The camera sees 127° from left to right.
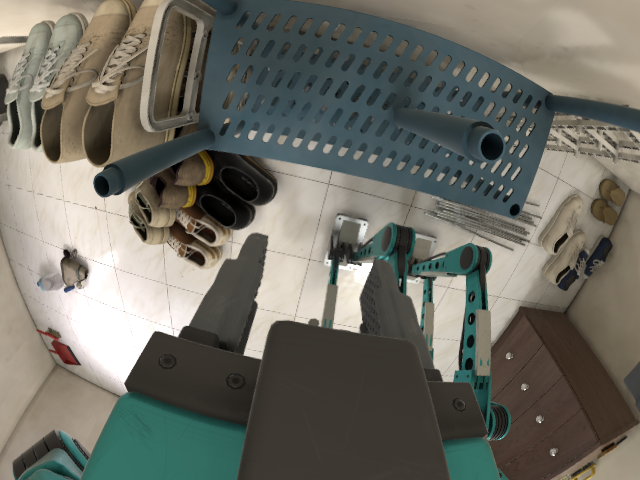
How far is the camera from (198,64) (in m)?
0.380

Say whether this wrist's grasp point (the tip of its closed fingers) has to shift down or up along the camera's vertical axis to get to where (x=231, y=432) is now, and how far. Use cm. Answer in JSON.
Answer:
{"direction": "down", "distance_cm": 2.4}

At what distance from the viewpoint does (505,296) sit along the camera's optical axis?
45.31 inches

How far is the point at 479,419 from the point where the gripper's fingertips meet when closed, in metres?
0.112

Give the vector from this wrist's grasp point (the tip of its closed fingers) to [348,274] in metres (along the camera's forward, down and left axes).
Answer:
(0.950, 0.118, -0.112)

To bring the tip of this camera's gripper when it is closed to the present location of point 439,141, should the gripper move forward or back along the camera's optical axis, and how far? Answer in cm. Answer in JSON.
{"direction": "forward", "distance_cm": 4.0}

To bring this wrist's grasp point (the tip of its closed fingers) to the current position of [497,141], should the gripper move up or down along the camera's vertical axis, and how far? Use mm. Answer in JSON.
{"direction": "up", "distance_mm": 75}

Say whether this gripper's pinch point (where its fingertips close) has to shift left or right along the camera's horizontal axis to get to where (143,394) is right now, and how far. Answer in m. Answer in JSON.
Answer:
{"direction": "left", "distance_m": 0.038}

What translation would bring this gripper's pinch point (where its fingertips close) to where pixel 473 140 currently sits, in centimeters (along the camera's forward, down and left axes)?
(-1.2, -7.4, -9.1)

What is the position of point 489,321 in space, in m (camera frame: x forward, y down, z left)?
(0.517, 0.171, -0.355)

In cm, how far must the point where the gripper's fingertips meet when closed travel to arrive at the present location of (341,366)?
11.1

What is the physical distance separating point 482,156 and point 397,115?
198 mm

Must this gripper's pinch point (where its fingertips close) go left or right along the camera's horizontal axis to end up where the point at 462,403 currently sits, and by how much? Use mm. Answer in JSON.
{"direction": "right", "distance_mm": 42}

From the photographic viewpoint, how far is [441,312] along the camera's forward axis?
3.917ft

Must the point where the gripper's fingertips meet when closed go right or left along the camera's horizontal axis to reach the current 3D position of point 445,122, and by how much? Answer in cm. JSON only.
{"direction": "right", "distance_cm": 9.2}

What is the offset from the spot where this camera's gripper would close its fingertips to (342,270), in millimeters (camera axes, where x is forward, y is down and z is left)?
(942, 101, -88)

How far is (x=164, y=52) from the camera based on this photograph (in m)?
0.305

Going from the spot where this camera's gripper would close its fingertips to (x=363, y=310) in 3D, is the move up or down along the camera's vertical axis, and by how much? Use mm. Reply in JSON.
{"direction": "down", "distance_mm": 22}
